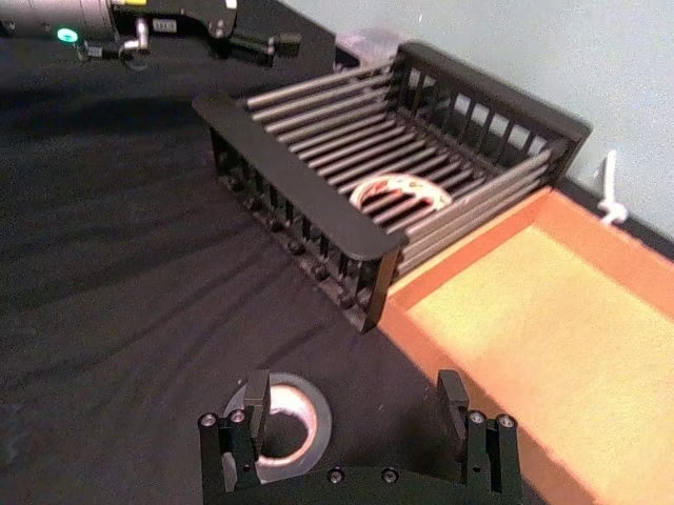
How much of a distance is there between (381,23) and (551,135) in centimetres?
37.1

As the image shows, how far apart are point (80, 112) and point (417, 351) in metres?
0.460

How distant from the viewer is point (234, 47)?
34.6 centimetres

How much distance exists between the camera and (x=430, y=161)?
42.4 centimetres

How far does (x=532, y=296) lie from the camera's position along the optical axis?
0.326 m

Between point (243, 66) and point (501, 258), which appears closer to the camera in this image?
point (501, 258)

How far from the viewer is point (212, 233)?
0.353m

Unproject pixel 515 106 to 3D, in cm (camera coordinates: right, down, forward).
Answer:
(15.4, -13.3, 36.0)

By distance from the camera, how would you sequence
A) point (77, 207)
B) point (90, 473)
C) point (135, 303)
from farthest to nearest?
point (77, 207) > point (135, 303) > point (90, 473)

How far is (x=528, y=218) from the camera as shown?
36.7 centimetres

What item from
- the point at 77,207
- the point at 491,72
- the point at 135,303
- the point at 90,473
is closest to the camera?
the point at 90,473

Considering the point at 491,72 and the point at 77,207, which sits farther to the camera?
the point at 491,72

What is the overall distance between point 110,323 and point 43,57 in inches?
18.97

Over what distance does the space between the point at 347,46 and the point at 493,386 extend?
458 millimetres

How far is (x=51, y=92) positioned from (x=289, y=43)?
337 millimetres

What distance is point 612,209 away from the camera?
39.5 cm

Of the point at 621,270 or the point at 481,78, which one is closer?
the point at 621,270

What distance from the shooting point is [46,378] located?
256mm

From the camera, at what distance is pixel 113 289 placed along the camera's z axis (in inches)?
12.02

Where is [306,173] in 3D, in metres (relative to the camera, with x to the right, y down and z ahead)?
(-0.022, -0.057, 0.274)

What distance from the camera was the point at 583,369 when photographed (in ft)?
0.932

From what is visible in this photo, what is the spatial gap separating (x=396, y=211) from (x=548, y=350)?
0.164 m

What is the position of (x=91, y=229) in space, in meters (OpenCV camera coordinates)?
(-0.208, -0.024, 0.345)
